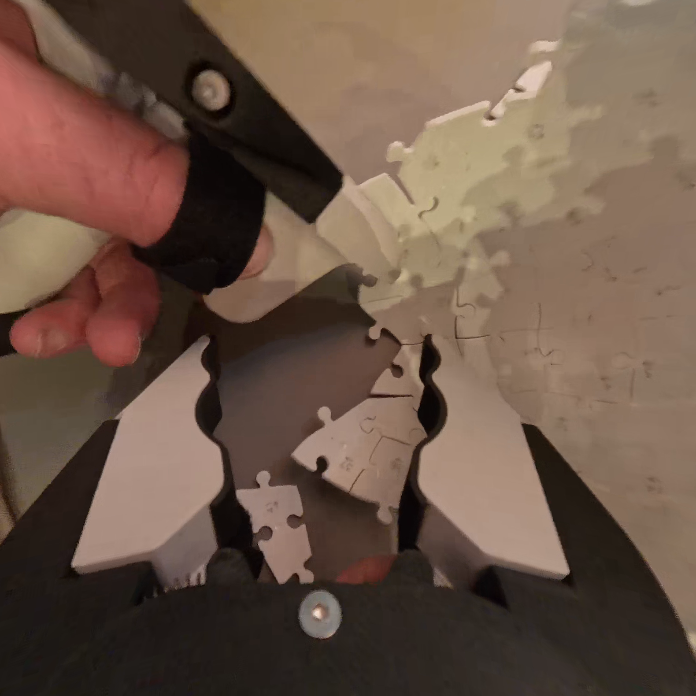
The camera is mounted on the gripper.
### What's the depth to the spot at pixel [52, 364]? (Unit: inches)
5.6 in

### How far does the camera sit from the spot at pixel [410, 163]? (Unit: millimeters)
119 mm

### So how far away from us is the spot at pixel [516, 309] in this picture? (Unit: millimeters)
126 mm

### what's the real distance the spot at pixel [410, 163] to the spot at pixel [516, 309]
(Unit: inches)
2.3 in

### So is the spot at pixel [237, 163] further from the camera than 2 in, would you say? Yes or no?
yes

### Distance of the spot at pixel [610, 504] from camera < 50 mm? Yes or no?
no

